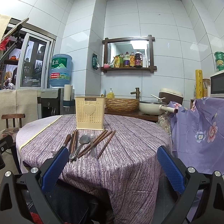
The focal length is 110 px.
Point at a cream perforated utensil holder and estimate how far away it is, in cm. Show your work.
Pixel: (90, 113)
Edges: (76, 112), (104, 113)
Size in pixels = √((104 - 76)² + (113 - 112)²) = 28 px
Actual size ≈ 13.0 cm
Depth = focal length · actual size / size in pixels = 110 · 13.0 / 28 = 51.1 cm
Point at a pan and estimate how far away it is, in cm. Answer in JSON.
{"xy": [152, 107], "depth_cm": 93.7}
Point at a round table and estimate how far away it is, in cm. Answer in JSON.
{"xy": [130, 161], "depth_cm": 25.2}
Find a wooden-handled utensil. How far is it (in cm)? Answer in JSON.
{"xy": [67, 139], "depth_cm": 35.1}
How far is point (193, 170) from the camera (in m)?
0.060
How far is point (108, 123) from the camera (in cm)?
64.7
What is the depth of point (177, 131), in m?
0.763
